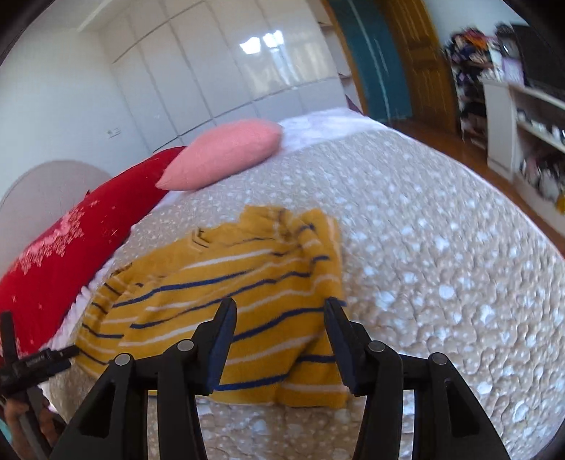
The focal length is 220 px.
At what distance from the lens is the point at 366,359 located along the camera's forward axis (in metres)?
0.067

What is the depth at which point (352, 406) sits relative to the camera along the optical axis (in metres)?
0.117

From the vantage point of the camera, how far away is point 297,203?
381mm

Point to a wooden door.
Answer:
(424, 57)

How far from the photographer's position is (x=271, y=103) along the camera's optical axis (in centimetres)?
186.7

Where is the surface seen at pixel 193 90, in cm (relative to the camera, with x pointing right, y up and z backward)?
(-86.2, 140.2, -175.7)

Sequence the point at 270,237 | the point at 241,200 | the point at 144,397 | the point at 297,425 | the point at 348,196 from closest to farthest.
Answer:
the point at 144,397
the point at 297,425
the point at 270,237
the point at 348,196
the point at 241,200

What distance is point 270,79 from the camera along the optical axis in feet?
5.716

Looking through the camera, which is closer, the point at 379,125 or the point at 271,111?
the point at 379,125

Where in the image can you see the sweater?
[229, 285]

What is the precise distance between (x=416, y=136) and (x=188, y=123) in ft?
7.939

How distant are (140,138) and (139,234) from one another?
211.7cm

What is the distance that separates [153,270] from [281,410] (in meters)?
0.301

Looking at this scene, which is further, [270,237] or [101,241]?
[101,241]

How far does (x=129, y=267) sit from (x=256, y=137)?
1.482 ft

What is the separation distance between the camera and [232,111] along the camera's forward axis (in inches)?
75.14

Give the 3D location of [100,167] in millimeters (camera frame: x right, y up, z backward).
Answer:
(-1591, 585, -1404)

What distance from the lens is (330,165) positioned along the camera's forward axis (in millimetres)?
460

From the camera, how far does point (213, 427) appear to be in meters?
0.126
